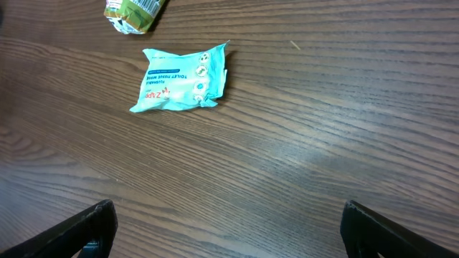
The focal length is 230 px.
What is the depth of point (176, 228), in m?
0.268
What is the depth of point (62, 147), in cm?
35.3
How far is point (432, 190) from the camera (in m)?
0.188
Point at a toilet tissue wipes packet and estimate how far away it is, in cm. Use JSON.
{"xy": [182, 86], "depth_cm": 25.2}
